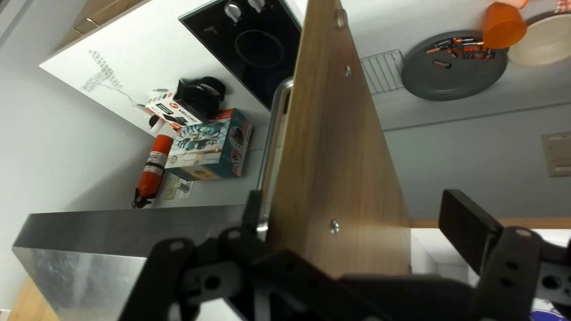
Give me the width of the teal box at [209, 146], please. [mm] 228
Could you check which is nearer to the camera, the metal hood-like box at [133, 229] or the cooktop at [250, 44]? metal hood-like box
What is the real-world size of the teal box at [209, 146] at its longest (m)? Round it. 0.33
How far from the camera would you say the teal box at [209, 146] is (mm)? 1254
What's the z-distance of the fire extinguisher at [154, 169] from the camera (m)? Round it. 1.45
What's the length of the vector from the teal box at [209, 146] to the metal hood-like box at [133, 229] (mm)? 723
